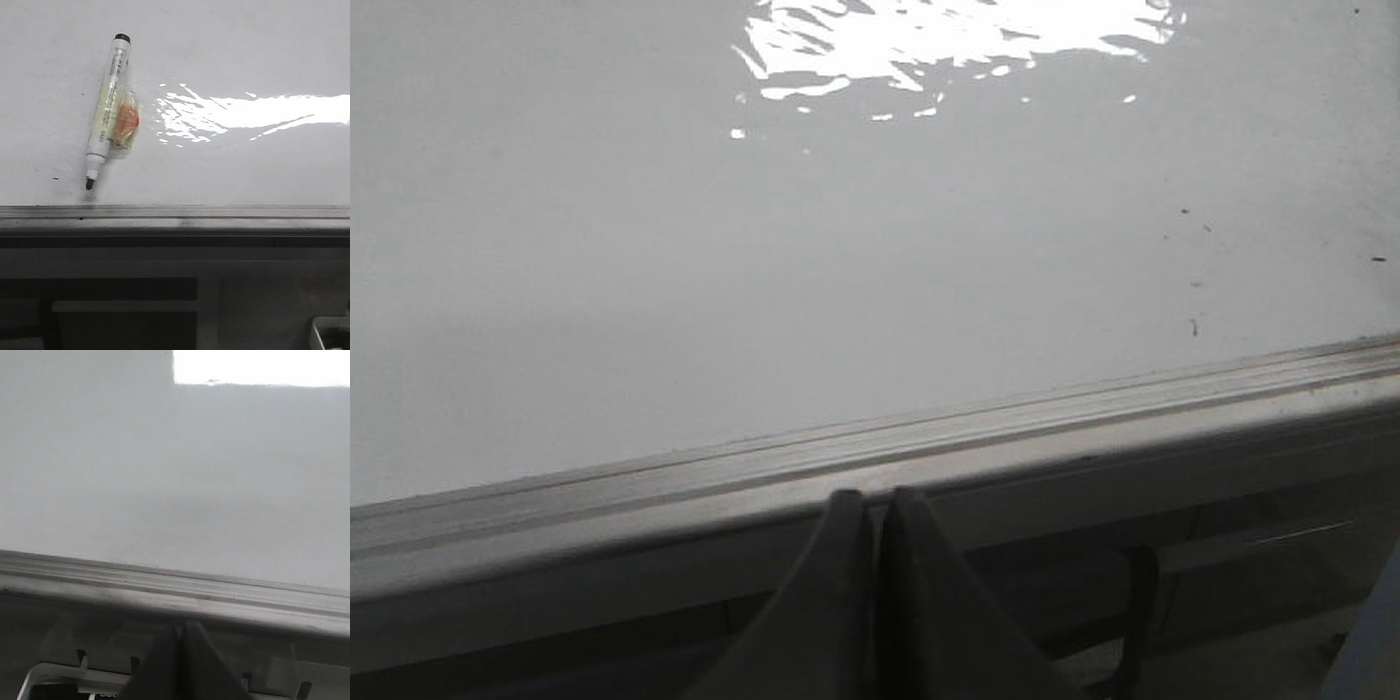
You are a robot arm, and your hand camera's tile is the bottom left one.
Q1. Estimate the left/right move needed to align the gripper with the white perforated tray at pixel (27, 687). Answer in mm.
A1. left: 116 mm

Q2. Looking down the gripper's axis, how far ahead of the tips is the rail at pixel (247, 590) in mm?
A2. 79 mm

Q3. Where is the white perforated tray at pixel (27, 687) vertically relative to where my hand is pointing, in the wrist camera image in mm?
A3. down: 142 mm

